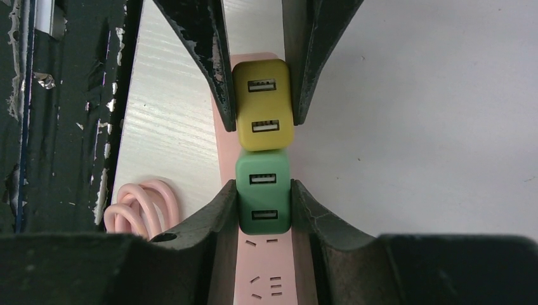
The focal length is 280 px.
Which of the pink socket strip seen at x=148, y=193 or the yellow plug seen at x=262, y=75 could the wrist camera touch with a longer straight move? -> the pink socket strip
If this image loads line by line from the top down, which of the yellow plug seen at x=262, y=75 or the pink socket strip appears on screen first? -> the yellow plug
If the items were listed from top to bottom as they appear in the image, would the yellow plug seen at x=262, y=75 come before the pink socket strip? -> yes
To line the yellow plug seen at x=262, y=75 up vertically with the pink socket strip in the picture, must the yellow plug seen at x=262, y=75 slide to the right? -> no
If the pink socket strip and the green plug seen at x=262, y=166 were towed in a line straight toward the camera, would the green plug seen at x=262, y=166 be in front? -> yes
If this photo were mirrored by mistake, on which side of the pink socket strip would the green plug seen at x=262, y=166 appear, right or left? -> left
